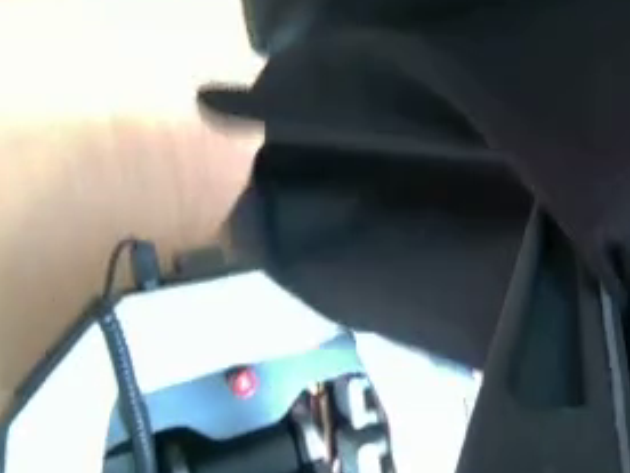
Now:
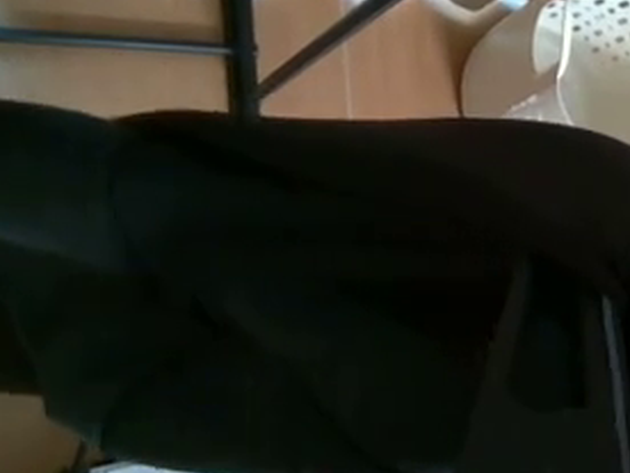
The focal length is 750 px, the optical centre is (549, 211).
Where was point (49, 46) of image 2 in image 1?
out of view
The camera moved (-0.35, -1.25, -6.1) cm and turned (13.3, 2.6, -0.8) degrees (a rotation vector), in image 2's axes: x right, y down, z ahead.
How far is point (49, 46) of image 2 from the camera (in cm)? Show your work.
Match in image 1: out of view, so can't triangulate
Depth by eye ≈ 102.5 cm
